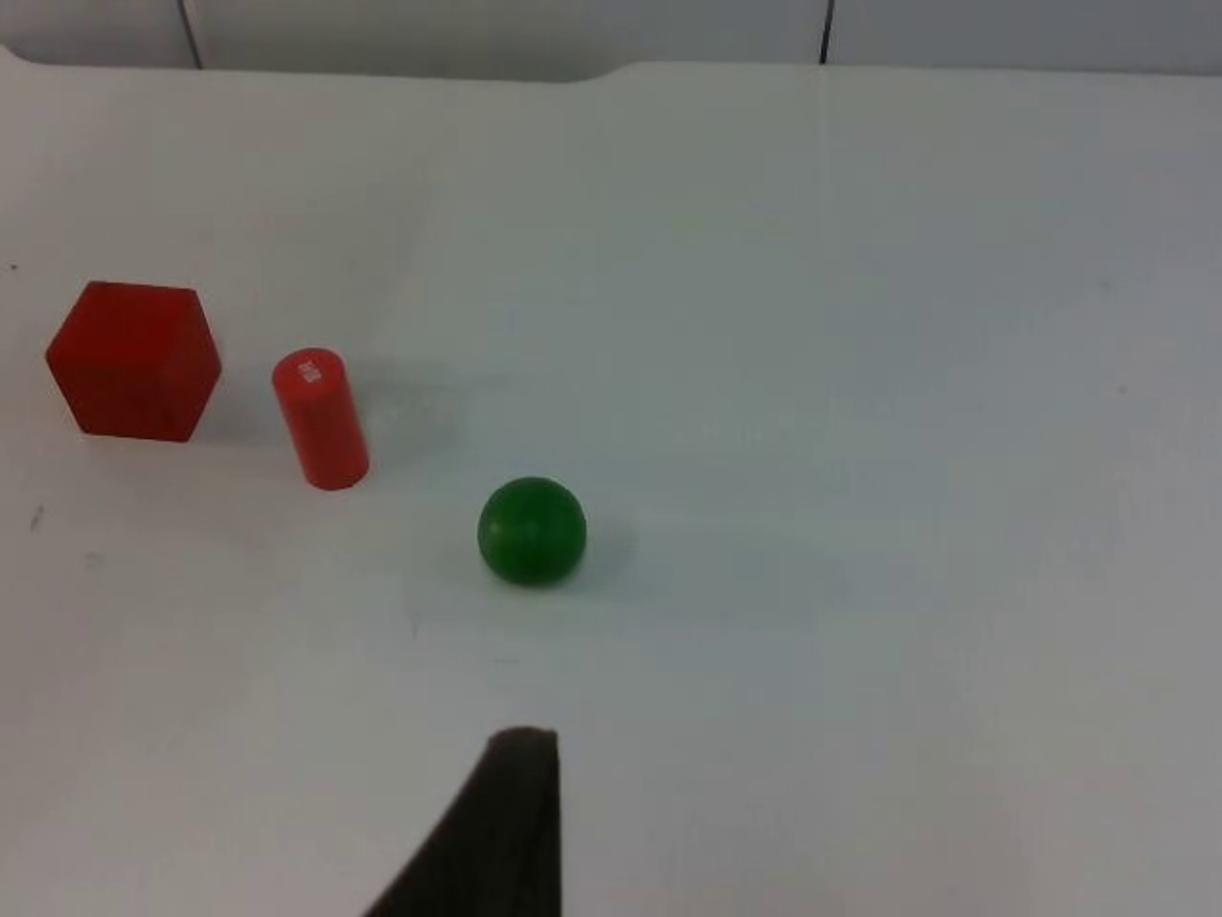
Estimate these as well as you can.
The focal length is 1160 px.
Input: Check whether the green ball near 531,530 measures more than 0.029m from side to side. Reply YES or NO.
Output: YES
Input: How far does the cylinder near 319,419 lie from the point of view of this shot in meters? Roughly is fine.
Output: 0.47
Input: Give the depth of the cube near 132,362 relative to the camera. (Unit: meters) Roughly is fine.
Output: 0.49
